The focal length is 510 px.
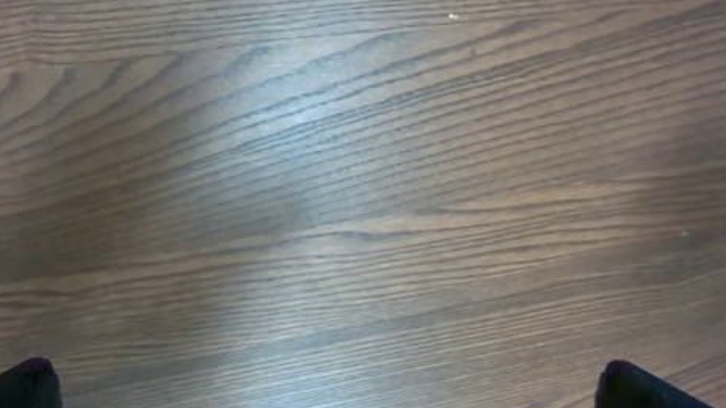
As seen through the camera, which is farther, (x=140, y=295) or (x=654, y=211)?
(x=654, y=211)

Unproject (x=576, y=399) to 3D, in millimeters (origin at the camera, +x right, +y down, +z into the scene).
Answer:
(165, 153, 408)

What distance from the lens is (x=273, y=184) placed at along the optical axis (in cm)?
32.6

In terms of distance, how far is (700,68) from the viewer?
1.324 feet

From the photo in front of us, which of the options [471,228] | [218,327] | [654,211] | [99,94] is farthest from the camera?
[654,211]

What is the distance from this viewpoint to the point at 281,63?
1.046 ft

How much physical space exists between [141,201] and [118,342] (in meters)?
0.09

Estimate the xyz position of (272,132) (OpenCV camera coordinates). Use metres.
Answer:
(-0.059, -0.045, 0.322)

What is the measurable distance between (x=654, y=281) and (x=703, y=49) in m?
0.18

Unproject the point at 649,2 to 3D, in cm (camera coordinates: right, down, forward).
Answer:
(20.7, -14.6, 38.5)

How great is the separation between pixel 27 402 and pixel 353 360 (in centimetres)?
28.8

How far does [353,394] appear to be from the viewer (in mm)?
359

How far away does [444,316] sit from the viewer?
370 mm

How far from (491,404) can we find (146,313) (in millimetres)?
259

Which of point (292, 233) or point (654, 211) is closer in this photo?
point (292, 233)

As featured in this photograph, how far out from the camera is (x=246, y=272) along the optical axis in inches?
12.92

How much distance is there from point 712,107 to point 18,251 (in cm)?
50.1

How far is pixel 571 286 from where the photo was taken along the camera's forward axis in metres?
0.40

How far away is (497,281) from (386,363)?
10.0 centimetres

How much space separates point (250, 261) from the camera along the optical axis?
12.91 inches

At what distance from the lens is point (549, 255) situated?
38.8 centimetres

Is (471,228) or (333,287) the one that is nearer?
(333,287)

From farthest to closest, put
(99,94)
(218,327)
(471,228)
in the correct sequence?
(471,228) > (218,327) > (99,94)
